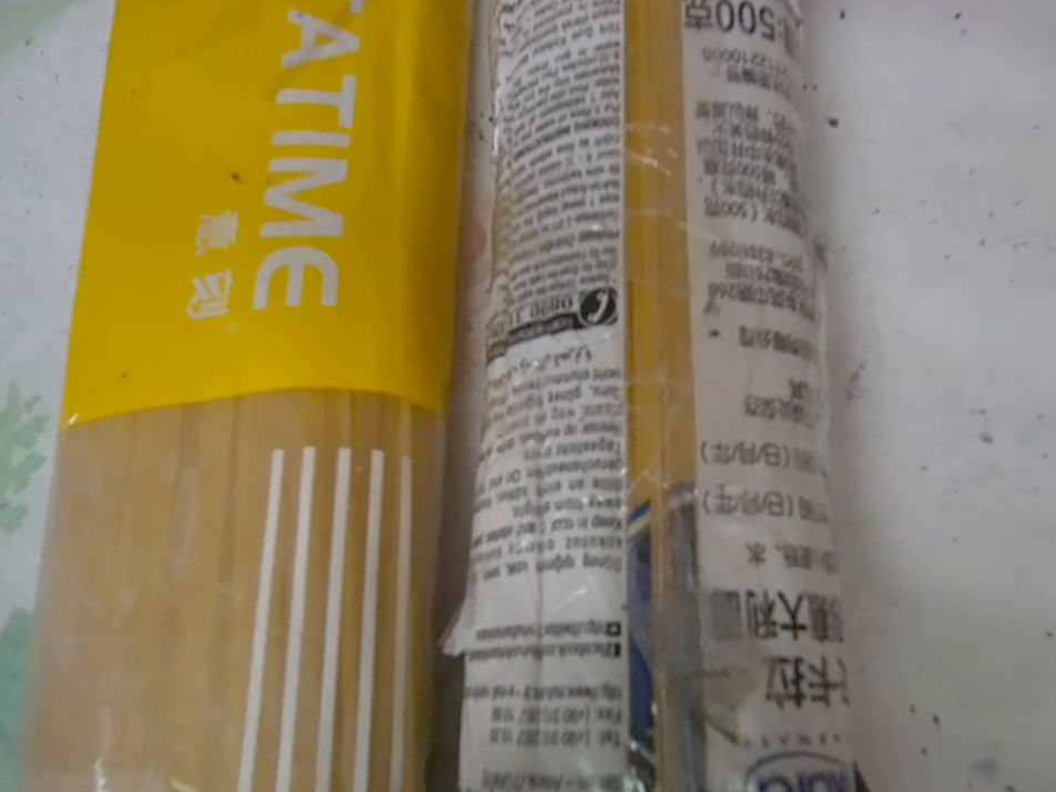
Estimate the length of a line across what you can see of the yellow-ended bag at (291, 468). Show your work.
Real size ≈ 6.9 cm
Edge pixels: (57, 455), (442, 478)
Size in pixels = √((442 - 57)² + (478 - 455)²) = 386 px
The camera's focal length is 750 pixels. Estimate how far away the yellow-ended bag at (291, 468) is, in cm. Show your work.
Distance from the camera = focal length × real size / size in pixels = 750 × 6.9 / 386 = 13.4 cm
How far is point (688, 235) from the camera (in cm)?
12.9
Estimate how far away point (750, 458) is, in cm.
12.0
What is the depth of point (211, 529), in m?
0.13
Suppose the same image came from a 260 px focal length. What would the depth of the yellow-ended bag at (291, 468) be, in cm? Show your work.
Distance from the camera = focal length × real size / size in pixels = 260 × 6.9 / 386 = 4.6 cm
